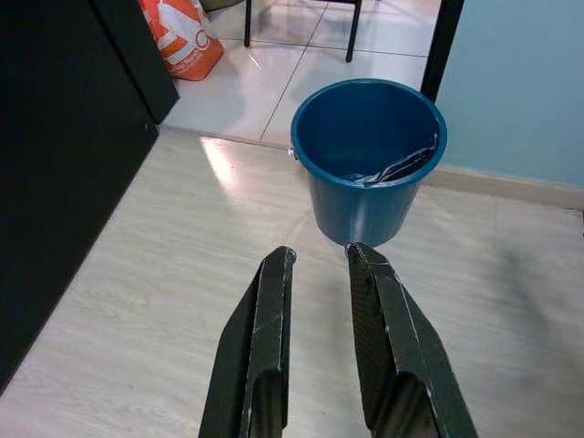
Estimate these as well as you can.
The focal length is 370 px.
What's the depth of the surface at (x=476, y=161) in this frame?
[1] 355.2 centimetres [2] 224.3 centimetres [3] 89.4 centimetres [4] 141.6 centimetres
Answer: 3
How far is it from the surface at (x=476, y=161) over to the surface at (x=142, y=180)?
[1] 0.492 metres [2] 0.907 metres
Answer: 2
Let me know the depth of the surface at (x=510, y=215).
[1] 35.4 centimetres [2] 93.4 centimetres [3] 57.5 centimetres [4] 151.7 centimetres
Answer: 2
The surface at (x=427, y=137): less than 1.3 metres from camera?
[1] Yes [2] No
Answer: 1
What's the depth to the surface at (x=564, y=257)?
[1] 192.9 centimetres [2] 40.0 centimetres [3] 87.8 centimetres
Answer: 3
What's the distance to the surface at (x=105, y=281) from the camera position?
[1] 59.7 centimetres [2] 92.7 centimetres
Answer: 2
